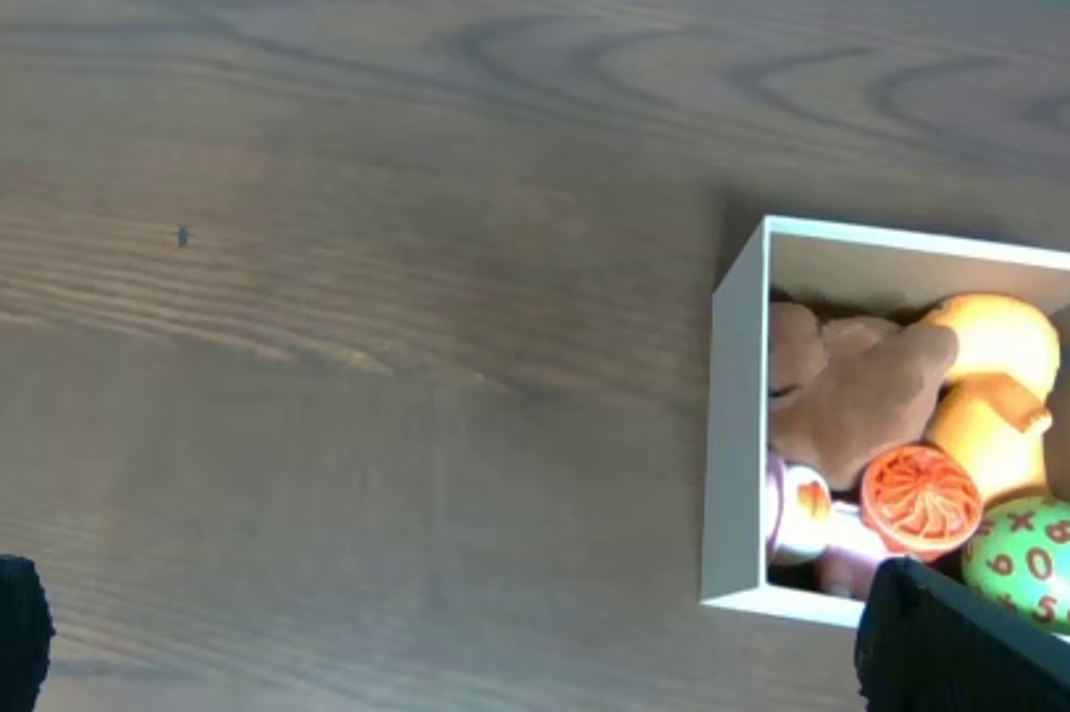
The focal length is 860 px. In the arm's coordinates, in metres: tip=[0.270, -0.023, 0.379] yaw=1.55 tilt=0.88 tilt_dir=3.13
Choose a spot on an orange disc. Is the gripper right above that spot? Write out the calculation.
Orange disc: at (918, 484)
Spot straight below the gripper: (437, 666)
Offset right in the image: about 0.228 m
Offset up in the image: about 0.081 m
Image right, in the arm's axes = (cos(yaw), sin(yaw)) = (cos(1.55), sin(1.55)) = (0.021, 1.000)
Image up, in the arm's axes = (-sin(yaw), cos(yaw)) = (-1.000, 0.021)
Move = offset right * image right + offset up * image up = 0.228 * (0.021, 1.000) + 0.081 * (-1.000, 0.021) = (-0.076, 0.230) m
Target = tip + move = (0.270, -0.023) + (-0.076, 0.230) = (0.194, 0.207) m
Distance to move = sqrt((-0.076)^2 + 0.230^2) = 0.242 m
Lined up (within 0.02 m)? 0.242 >= 0.02, so no
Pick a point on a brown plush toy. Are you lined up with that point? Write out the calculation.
Brown plush toy: at (860, 369)
Spot straight below the gripper: (437, 666)
Offset right in the image: about 0.209 m
Offset up in the image: about 0.137 m
Image right, in the arm's axes = (cos(yaw), sin(yaw)) = (cos(1.55), sin(1.55)) = (0.021, 1.000)
Image up, in the arm's axes = (-sin(yaw), cos(yaw)) = (-1.000, 0.021)
Move = offset right * image right + offset up * image up = 0.209 * (0.021, 1.000) + 0.137 * (-1.000, 0.021) = (-0.133, 0.212) m
Target = tip + move = (0.270, -0.023) + (-0.133, 0.212) = (0.137, 0.189) m
Distance to move = sqrt((-0.133)^2 + 0.212^2) = 0.250 m
Lined up (within 0.02 m)? 0.250 >= 0.02, so no
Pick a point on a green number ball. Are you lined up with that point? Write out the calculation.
Green number ball: at (1047, 566)
Spot straight below the gripper: (437, 666)
Offset right in the image: about 0.269 m
Offset up in the image: about 0.041 m
Image right, in the arm's axes = (cos(yaw), sin(yaw)) = (cos(1.55), sin(1.55)) = (0.021, 1.000)
Image up, in the arm's axes = (-sin(yaw), cos(yaw)) = (-1.000, 0.021)
Move = offset right * image right + offset up * image up = 0.269 * (0.021, 1.000) + 0.041 * (-1.000, 0.021) = (-0.035, 0.270) m
Target = tip + move = (0.270, -0.023) + (-0.035, 0.270) = (0.235, 0.247) m
Distance to move = sqrt((-0.035)^2 + 0.270^2) = 0.272 m
Lined up (within 0.02 m)? 0.272 >= 0.02, so no
